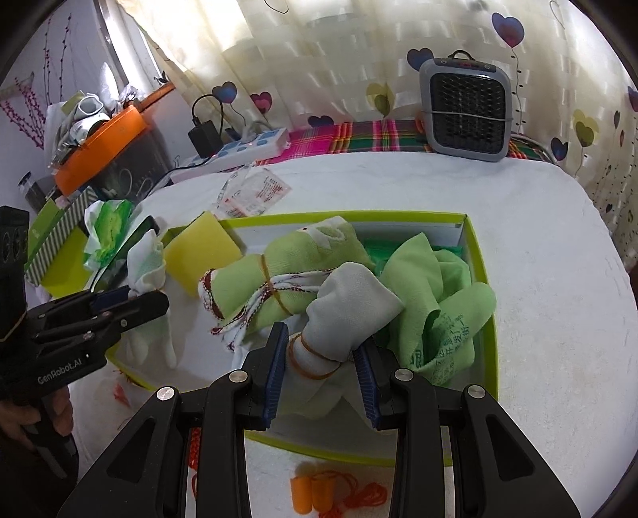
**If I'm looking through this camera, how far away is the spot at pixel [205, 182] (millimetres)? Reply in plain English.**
From the lens, the spot at pixel [205, 182] is about 351 millimetres away.

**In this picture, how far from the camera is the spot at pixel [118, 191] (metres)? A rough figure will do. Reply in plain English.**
The spot at pixel [118, 191] is at a depth of 0.41 metres.

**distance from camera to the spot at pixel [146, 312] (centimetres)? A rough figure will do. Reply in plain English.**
The distance from the camera to the spot at pixel [146, 312] is 13 centimetres.

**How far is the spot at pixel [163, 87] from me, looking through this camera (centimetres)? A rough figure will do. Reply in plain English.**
Seen from the camera, the spot at pixel [163, 87] lies at a depth of 38 centimetres.

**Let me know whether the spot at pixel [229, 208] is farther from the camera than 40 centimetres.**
no

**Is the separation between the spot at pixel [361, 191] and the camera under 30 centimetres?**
yes

